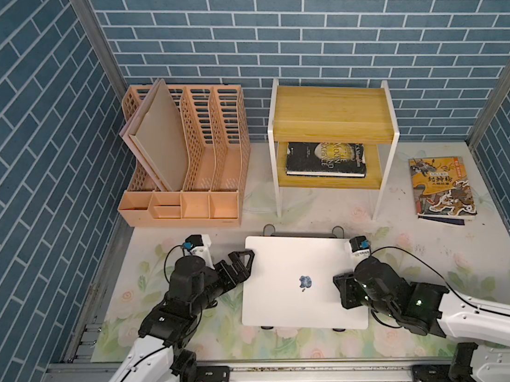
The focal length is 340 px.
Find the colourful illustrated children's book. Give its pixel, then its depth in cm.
(442, 187), 108.6 cm
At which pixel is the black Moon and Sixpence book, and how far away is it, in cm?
(326, 160), 94.1 cm
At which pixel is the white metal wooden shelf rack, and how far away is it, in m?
(298, 114), 0.836 m
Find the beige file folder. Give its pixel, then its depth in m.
(160, 138), 1.012 m
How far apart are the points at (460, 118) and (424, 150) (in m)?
0.159
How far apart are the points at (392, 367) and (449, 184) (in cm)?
57.5
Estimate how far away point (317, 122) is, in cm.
81.3
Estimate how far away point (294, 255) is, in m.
0.834
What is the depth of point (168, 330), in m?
0.593
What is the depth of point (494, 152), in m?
1.154
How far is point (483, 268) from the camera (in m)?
0.933
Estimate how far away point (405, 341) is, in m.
0.817
